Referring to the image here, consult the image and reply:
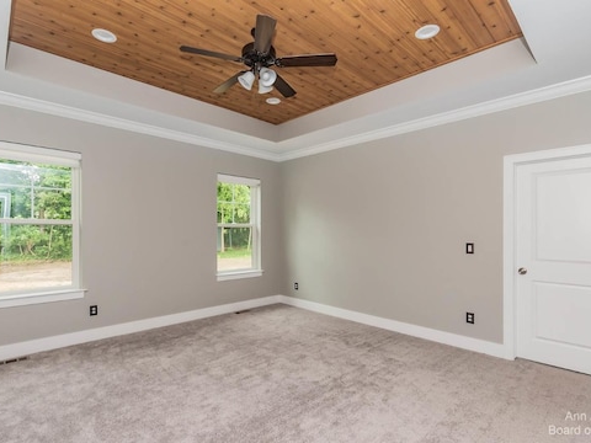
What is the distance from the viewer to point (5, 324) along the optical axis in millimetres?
3263

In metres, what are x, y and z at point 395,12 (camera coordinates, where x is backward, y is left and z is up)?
(-2.54, -0.71, 1.49)

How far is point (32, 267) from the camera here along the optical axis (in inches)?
140

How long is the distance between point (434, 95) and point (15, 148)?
413cm

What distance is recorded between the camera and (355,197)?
4837 mm

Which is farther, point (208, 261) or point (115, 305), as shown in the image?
point (208, 261)

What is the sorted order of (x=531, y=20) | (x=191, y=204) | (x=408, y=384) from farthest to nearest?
1. (x=191, y=204)
2. (x=408, y=384)
3. (x=531, y=20)

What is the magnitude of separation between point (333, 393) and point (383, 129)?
10.2 feet

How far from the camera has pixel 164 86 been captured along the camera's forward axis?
377 centimetres

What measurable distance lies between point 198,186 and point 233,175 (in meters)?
0.62

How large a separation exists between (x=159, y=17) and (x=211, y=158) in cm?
254

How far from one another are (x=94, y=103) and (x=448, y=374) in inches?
167

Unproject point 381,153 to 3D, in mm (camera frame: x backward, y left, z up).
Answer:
(-4545, -1080, 871)

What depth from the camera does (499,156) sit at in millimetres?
3604

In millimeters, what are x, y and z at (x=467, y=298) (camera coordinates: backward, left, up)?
(-3817, -1808, -814)

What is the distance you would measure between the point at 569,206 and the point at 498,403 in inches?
73.3

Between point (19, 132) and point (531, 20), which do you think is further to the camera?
point (19, 132)

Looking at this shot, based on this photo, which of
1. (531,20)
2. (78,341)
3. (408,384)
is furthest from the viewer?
(78,341)

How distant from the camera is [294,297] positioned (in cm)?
567

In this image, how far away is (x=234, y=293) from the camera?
17.2 ft

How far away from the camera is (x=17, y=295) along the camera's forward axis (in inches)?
132

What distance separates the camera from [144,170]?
428 cm
